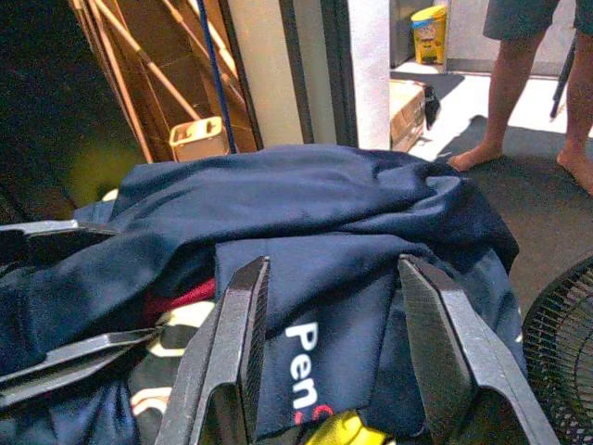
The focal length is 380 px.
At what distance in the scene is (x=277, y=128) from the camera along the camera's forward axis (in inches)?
39.09

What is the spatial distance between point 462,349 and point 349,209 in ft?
0.407

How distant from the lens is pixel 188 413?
0.065 meters

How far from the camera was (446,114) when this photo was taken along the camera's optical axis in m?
1.348

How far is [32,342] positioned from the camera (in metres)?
0.158

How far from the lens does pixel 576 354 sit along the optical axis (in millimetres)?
354

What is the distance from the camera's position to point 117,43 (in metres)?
1.012

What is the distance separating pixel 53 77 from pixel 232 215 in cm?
26.9

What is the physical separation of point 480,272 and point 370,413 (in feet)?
0.379

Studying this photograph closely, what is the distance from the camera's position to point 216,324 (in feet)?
0.258

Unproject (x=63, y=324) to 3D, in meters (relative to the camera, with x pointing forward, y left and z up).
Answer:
(0.163, 0.103, -0.047)

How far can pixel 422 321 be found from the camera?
0.299 ft

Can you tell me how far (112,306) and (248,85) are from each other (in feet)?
2.961

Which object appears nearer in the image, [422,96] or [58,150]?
[58,150]

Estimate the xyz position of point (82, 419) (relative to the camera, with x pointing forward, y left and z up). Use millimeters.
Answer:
(147, 85, -80)

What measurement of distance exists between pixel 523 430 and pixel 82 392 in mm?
163

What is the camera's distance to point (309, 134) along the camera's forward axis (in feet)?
3.027

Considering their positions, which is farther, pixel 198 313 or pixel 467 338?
pixel 198 313

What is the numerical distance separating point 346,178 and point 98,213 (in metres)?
0.208

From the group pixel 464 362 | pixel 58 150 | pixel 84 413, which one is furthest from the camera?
pixel 58 150

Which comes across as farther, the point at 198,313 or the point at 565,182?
the point at 565,182

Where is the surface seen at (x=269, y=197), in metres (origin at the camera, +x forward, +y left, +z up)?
(0.193, 0.015, 0.010)

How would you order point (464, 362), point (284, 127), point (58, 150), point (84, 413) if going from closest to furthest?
1. point (464, 362)
2. point (84, 413)
3. point (58, 150)
4. point (284, 127)
